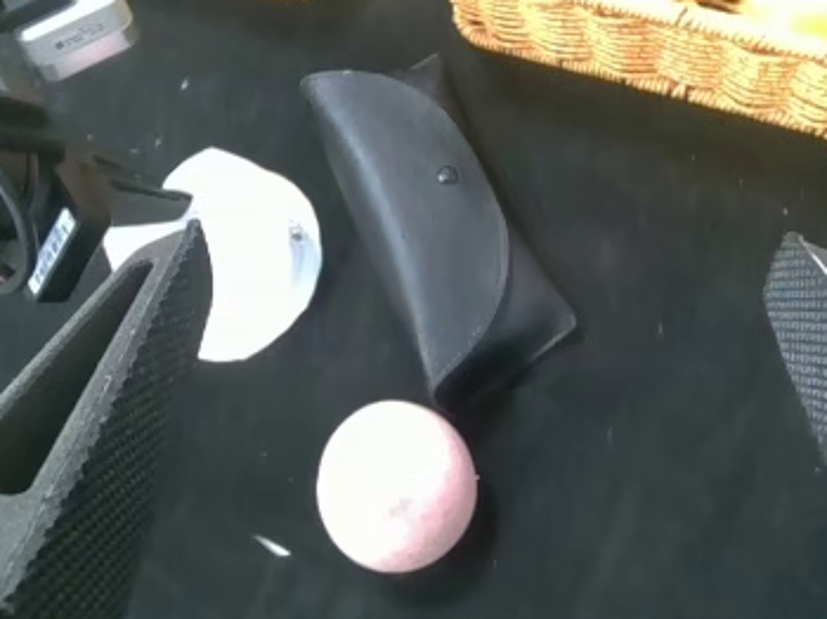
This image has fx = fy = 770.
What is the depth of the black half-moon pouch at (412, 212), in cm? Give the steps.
Real size: about 17.3 cm
Edges: (325, 74), (517, 377)
Size in the image = sqrt((517 - 325)^2 + (377 - 74)^2) = 359 px
Distance from the camera = focal length * real size / size in the image = 770 * 17.3 / 359 = 37.1 cm
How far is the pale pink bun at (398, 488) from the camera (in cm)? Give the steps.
Real size: about 6.9 cm
Edges: (398, 400), (398, 572)
Size in the image = 572 - 400 = 172 px
Distance from the camera = focal length * real size / size in the image = 770 * 6.9 / 172 = 30.9 cm
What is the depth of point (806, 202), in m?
0.322
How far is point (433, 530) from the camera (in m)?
0.304
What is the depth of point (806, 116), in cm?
31.8
